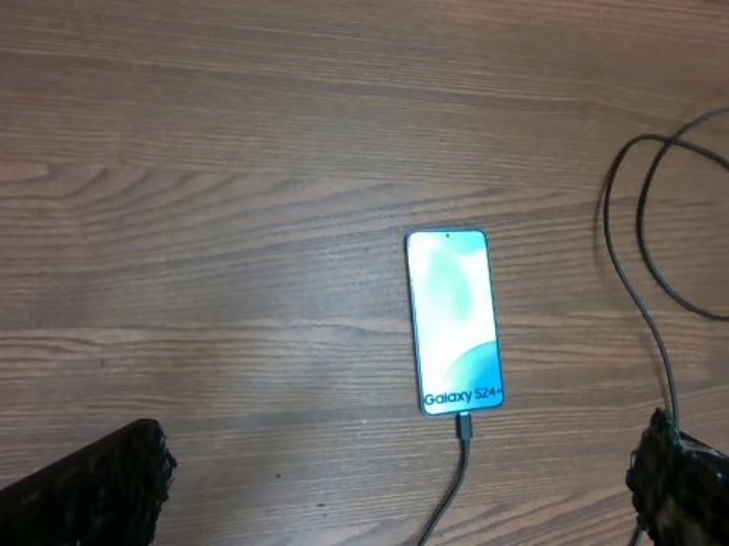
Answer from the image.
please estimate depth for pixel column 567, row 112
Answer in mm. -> 490 mm.
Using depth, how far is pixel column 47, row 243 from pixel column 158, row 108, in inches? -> 5 in.
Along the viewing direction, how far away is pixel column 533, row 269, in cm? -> 45 cm.
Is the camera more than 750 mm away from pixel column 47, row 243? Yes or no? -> No.
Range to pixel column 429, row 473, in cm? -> 41 cm.
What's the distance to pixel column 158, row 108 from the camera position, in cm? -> 41 cm.
